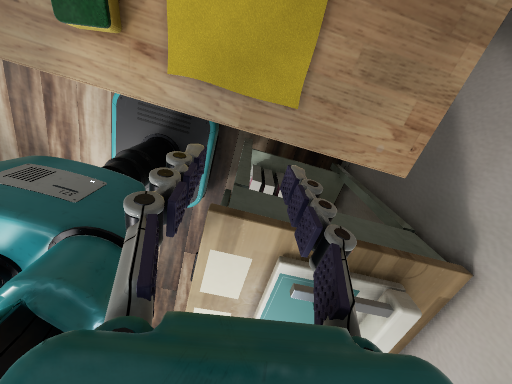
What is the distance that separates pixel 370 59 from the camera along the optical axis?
1.003 feet

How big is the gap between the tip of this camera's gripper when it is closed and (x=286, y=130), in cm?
22.5

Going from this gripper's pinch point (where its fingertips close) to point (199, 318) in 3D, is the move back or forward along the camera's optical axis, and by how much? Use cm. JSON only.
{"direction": "back", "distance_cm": 10.3}

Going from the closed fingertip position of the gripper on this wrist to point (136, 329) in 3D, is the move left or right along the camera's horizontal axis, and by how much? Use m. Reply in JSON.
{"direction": "left", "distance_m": 0.020}

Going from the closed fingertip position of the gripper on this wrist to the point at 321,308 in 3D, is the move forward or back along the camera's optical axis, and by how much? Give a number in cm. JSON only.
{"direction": "back", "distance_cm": 6.9}

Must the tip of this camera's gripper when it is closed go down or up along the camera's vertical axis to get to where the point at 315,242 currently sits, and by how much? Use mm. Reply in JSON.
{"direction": "down", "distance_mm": 36}

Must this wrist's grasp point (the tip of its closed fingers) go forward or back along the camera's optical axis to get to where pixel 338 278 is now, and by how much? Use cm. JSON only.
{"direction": "back", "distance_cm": 7.1}

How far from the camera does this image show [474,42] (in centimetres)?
29.7

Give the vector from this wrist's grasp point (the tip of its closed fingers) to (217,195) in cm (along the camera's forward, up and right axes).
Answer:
(125.7, -3.2, -24.6)

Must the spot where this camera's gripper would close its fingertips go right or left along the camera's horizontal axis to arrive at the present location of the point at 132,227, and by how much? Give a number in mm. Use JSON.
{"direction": "left", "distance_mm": 40}

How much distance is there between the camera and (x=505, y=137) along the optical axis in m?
0.532

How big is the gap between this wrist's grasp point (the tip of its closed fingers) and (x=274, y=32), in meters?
0.252

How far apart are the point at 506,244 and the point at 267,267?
538mm

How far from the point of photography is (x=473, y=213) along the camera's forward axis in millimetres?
558

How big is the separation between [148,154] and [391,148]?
790 millimetres

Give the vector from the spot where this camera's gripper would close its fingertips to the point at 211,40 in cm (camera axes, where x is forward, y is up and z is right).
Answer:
(14.4, 19.9, -5.4)

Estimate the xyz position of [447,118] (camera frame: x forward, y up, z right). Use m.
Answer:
(0.702, 0.241, 0.629)

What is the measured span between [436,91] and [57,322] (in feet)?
2.001

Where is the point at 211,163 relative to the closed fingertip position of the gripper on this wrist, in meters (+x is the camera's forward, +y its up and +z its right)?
(1.009, 0.146, -0.234)

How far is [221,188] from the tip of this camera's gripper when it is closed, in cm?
125.5
